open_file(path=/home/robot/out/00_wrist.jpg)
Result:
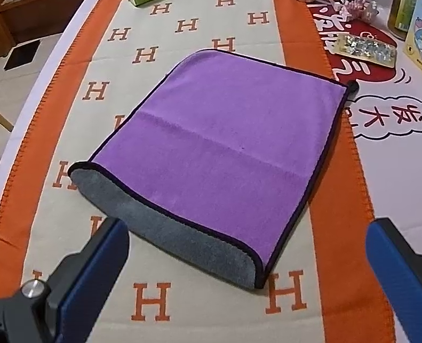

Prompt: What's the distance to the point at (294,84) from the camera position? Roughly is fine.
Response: 48 cm from the camera.

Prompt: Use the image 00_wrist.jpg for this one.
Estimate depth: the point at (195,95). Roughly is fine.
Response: Maybe 50 cm.

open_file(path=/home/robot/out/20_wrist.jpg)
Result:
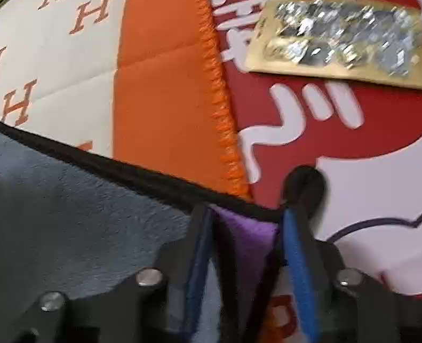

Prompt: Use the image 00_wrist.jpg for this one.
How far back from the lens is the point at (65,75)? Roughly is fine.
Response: The point at (65,75) sits about 58 cm away.

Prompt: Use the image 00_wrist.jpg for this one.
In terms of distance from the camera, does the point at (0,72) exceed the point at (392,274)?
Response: yes

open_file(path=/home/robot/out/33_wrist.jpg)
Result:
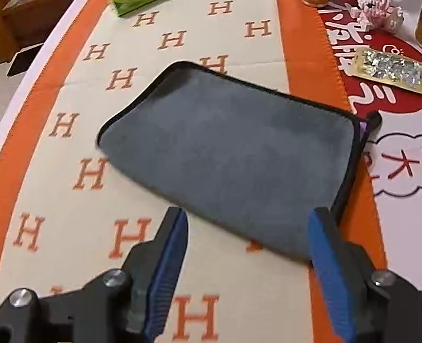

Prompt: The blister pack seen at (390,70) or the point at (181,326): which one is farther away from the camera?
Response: Farther: the blister pack seen at (390,70)

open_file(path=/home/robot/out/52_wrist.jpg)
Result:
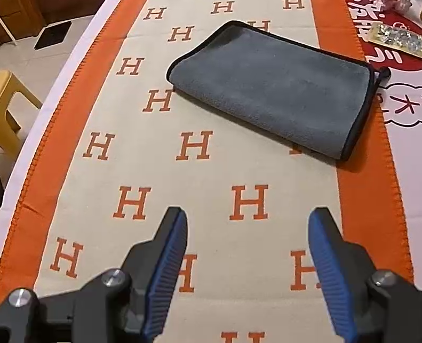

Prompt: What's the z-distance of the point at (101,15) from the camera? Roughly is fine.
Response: Approximately 68 cm.

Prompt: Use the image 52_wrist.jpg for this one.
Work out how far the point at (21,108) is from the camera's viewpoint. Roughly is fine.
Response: Depth: 171 cm.

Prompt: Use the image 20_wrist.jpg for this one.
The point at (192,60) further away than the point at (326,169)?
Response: yes

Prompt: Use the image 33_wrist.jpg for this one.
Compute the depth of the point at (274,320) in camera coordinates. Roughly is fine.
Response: 28 cm, roughly.

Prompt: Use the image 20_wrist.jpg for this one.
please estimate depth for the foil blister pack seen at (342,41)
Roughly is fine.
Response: Somewhere near 18 cm.

